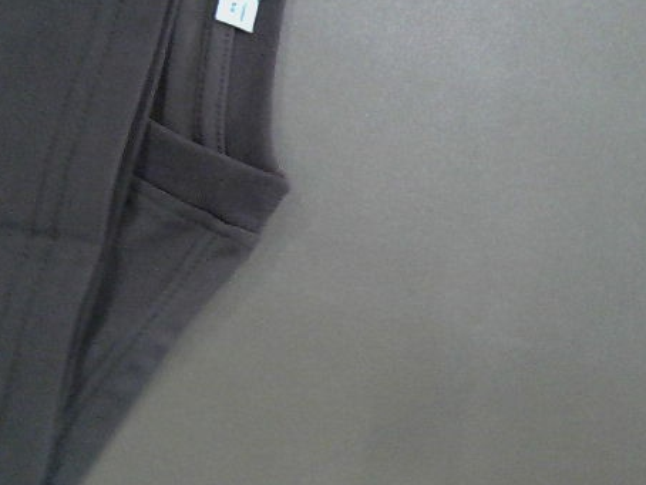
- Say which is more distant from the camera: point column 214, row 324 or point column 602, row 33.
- point column 602, row 33
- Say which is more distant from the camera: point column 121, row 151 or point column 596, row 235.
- point column 596, row 235
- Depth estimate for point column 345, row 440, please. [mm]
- ~200 millimetres
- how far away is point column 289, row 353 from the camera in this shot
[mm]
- ~198 millimetres
